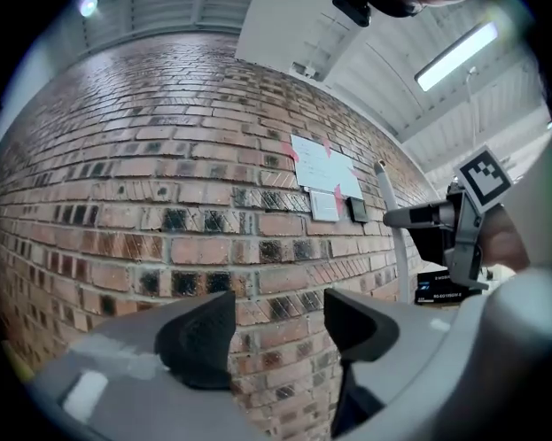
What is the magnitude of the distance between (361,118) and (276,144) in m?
1.117

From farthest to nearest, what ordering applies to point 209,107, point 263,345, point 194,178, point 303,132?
point 303,132 → point 209,107 → point 194,178 → point 263,345

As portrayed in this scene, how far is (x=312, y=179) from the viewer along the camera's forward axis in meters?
0.389

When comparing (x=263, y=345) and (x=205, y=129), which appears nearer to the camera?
(x=263, y=345)

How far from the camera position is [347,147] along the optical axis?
55.4 cm

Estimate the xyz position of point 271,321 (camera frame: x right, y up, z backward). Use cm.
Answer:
(-1.0, -20.6, -23.5)

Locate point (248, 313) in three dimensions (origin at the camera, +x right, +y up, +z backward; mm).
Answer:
(-54, -182, -226)

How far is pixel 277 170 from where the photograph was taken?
354mm

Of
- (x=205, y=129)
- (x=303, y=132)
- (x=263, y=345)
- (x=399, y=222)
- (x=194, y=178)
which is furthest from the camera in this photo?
(x=303, y=132)

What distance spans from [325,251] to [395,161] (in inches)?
47.36

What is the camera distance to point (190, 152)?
0.920ft

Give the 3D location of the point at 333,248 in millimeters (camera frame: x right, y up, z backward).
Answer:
(156, -75, -341)

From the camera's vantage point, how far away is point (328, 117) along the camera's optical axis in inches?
23.45

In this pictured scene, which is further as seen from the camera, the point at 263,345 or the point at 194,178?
the point at 194,178

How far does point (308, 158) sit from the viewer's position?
414 millimetres

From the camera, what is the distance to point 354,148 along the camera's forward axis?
0.584 meters

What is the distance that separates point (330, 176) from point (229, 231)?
0.364m

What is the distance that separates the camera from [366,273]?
36.3 centimetres

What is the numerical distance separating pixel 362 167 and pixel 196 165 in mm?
667

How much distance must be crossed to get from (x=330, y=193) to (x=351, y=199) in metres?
0.085

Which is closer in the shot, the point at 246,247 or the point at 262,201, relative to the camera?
the point at 246,247

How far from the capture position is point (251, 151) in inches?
13.46
